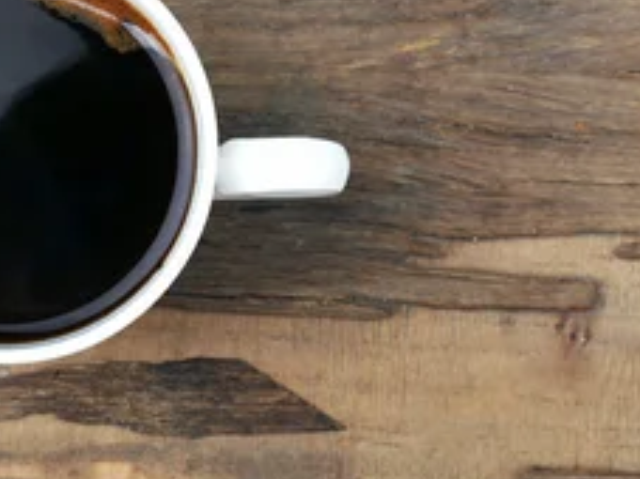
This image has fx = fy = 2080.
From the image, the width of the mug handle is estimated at 1 centimetre.
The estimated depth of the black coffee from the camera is 43 centimetres.
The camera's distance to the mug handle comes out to 41 centimetres.
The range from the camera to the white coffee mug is 41 centimetres.
